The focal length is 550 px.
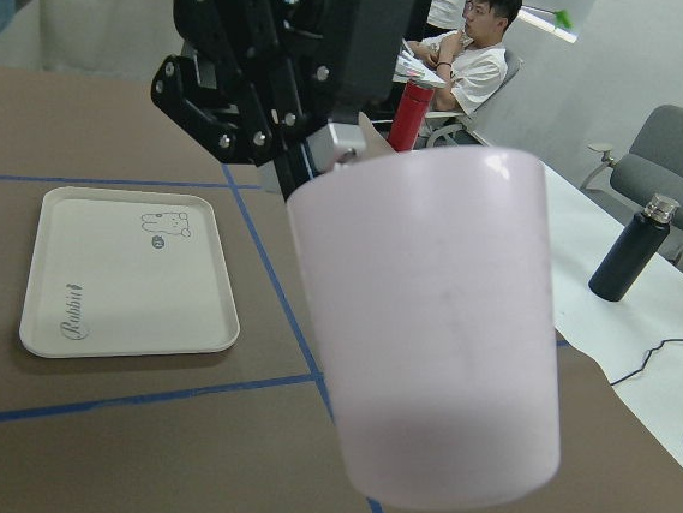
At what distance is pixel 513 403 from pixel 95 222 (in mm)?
674

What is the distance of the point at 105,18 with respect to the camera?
154.4 centimetres

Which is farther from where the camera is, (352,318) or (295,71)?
(295,71)

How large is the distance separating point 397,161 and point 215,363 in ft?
1.549

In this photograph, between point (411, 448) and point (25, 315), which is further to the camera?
point (25, 315)

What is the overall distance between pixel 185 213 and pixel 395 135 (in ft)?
2.032

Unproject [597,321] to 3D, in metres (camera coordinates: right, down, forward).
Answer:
(0.488, 0.124, 1.067)

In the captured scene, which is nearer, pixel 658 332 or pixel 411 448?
pixel 411 448

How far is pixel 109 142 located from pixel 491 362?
876 mm

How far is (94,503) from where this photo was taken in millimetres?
446

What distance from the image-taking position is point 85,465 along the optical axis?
1.540 ft

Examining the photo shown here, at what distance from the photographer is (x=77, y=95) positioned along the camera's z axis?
1.012m

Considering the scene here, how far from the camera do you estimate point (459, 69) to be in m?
2.402

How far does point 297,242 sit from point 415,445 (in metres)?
0.081

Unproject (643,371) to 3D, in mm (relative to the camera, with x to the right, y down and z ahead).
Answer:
(529, 202, 978)

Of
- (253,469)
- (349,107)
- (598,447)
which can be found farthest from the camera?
(598,447)

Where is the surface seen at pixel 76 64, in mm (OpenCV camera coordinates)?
(-768, -556, 1591)

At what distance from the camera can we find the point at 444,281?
17.5 centimetres

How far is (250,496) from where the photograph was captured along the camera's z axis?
0.488 metres

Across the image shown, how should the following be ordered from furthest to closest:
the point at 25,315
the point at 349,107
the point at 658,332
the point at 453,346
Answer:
1. the point at 658,332
2. the point at 25,315
3. the point at 349,107
4. the point at 453,346

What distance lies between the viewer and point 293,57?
0.218 m

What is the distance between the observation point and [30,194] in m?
0.743

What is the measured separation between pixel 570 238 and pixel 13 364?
46.50 inches
